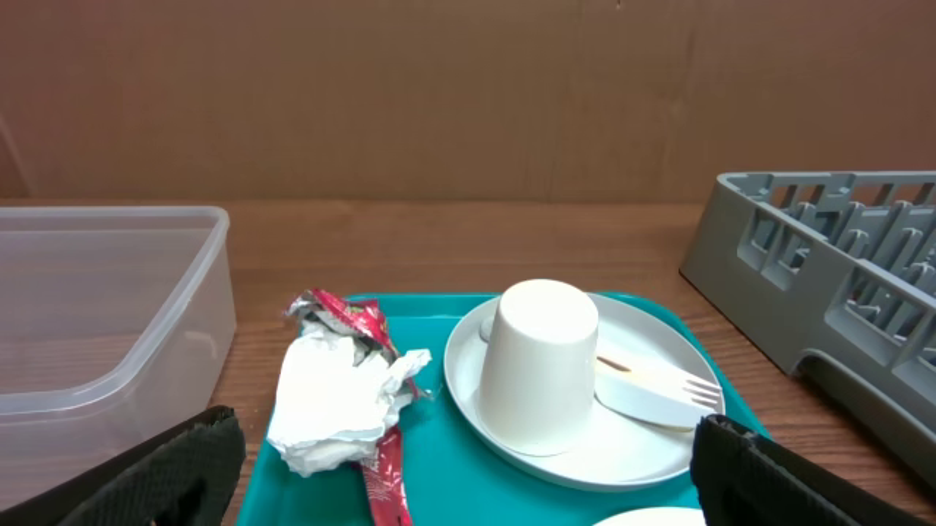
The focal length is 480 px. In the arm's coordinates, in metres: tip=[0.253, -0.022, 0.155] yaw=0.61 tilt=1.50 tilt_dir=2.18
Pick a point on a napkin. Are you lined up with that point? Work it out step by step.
Napkin: pixel (340, 402)
Spot straight below the gripper: below the picture
Gap right in the picture ≈ -0.059 m
Gap up in the picture ≈ 0.109 m
Picture right, in the arm's axes = (cos(yaw), sin(yaw)) = (cos(0.61), sin(0.61)) = (0.820, 0.573)
Picture up, in the arm's axes = (-sin(yaw), cos(yaw)) = (-0.573, 0.820)
Move = gap right × picture right + gap up × picture up = -0.059 × (0.820, 0.573) + 0.109 × (-0.573, 0.820) = (-0.111, 0.056) m
New position = tip + move = (0.253, -0.022) + (-0.111, 0.056) = (0.142, 0.034) m
Distance to move = √((-0.111)² + 0.056²) = 0.124 m
Lined up (within 0.02 m)? 0.124 ≥ 0.02, so no
